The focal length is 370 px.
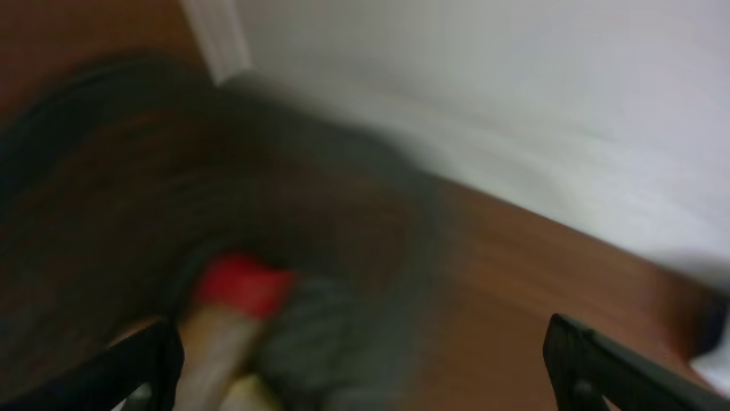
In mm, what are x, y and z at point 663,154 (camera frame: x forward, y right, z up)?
(412, 333, 58)

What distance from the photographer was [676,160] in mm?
410

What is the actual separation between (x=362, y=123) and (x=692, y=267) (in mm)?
512

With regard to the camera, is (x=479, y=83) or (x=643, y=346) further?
(x=643, y=346)

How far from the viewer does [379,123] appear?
0.55 metres

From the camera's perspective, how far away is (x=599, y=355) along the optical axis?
0.07 meters

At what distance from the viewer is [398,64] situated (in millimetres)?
448

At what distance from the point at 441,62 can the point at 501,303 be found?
1.042ft

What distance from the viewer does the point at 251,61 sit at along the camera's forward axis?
0.54 m

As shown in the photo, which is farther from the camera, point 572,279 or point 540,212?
point 540,212

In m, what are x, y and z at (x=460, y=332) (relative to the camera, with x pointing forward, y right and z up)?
(0.473, 0.120, -0.161)

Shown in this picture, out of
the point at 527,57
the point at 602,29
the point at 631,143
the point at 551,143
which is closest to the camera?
the point at 602,29

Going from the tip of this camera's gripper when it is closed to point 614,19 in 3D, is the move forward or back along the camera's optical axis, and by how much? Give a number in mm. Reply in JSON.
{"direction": "forward", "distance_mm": 232}

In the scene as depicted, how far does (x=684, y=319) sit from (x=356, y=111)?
53.2 centimetres

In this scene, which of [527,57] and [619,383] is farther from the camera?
[527,57]

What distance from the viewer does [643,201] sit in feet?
1.56

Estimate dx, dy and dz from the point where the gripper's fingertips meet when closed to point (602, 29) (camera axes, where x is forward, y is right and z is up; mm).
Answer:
(241, 218, 196)

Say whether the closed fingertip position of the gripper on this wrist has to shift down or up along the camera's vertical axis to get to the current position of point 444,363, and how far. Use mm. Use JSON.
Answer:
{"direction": "down", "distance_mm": 159}

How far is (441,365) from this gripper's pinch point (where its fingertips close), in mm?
402

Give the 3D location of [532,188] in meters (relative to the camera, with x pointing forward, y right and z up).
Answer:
(0.535, 0.240, 0.025)

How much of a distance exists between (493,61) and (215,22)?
14.84 inches

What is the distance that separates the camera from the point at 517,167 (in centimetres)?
51.3

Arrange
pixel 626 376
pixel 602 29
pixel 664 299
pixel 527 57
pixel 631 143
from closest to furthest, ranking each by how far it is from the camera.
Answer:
pixel 626 376, pixel 602 29, pixel 527 57, pixel 631 143, pixel 664 299

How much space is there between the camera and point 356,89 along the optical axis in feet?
1.66

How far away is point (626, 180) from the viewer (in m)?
0.46

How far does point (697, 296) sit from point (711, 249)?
0.07 meters

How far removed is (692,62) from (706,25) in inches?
1.30
